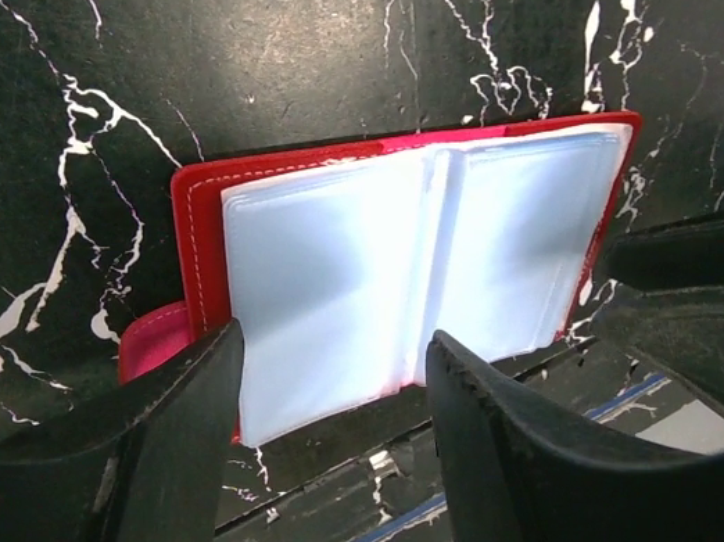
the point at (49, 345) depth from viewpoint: 0.141 m.
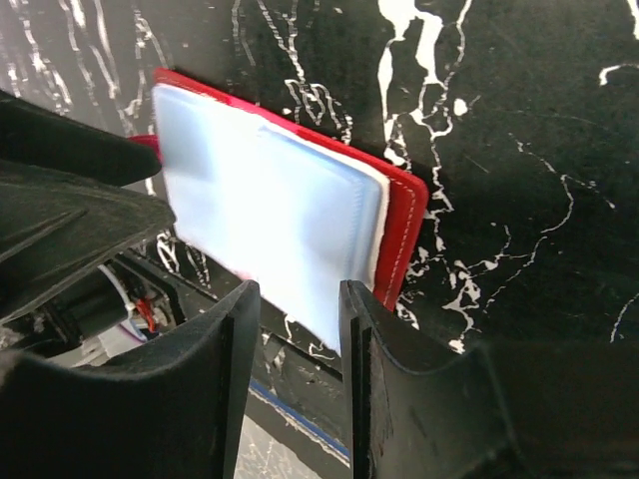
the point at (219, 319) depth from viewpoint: 0.099 m.
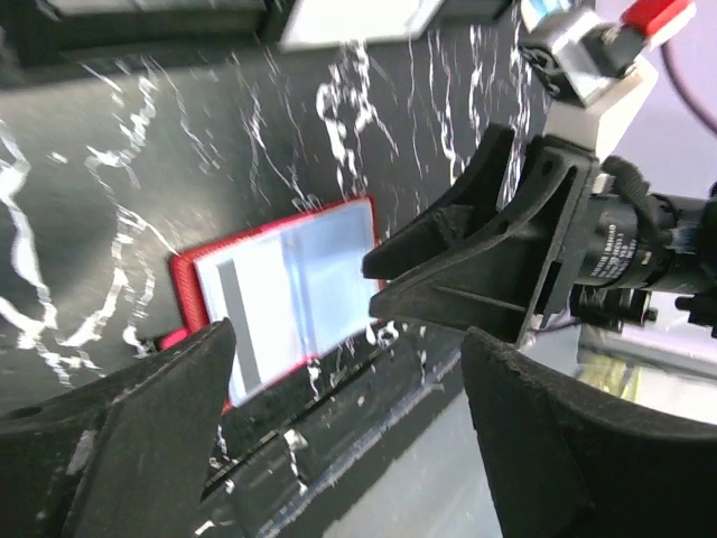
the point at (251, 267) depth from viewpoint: 0.261 m.
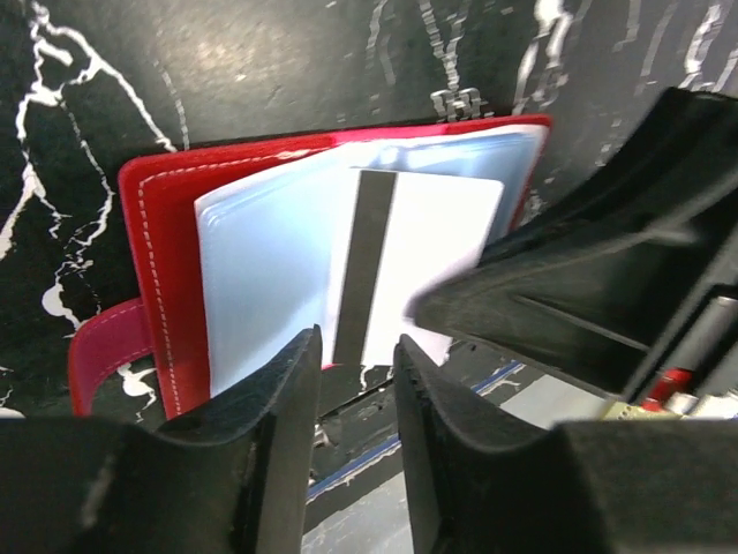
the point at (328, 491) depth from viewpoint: 0.278 m.
